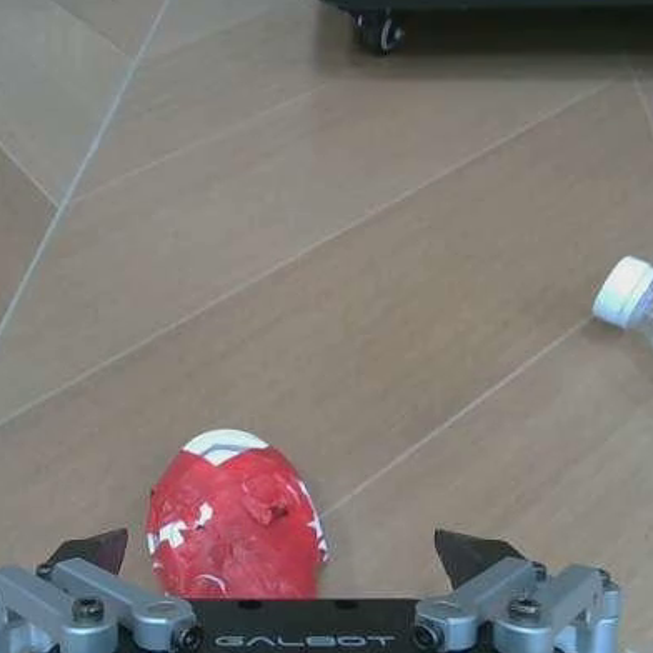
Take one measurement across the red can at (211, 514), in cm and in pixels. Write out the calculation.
Real size ≈ 7.0 cm
Opposite edges: (147, 514), (319, 514)
Apparent size = 319 - 147 = 172 px
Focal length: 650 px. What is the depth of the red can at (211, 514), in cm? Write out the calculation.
Depth = focal length · real size / apparent size = 650 · 7.0 / 172 = 26.5 cm
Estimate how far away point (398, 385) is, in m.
0.336
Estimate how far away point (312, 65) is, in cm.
53.4
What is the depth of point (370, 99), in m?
0.500
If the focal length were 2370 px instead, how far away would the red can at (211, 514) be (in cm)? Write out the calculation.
Depth = focal length · real size / apparent size = 2370 · 7.0 / 172 = 96.5 cm
